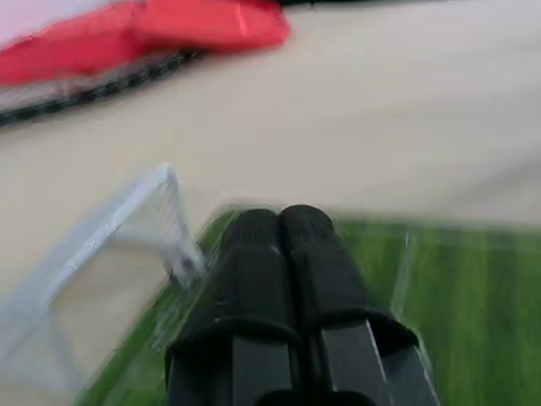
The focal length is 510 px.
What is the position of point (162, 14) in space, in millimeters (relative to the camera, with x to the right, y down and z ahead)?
(-136, -239, 640)

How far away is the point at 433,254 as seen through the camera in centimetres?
26.1

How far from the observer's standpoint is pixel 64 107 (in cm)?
59.0

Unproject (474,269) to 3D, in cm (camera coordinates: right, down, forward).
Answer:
(9.7, 3.2, 25.0)

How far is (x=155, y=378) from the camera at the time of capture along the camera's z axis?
223mm

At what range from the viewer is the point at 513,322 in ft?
0.733

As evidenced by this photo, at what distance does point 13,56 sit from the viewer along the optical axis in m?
0.660

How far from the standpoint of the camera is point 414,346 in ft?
0.214

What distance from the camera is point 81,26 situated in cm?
69.4

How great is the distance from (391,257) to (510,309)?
5.9cm

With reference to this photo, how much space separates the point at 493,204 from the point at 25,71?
0.619m

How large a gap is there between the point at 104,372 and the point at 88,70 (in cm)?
55.1

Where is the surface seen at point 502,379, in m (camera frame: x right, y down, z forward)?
(0.090, 0.068, 0.201)

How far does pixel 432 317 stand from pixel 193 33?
1.676ft

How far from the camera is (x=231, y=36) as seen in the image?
63.0cm

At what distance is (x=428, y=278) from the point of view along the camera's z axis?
0.249m
